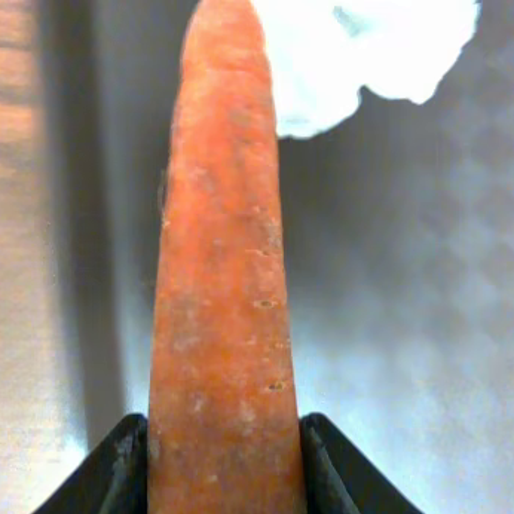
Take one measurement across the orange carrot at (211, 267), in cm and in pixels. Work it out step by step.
Actual size ≈ 2.4 cm
Opposite edges: (159, 267), (282, 267)
Size in the image = 282 − 159 = 123 px
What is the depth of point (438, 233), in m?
0.150
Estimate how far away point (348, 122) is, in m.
0.148
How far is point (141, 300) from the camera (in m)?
0.150
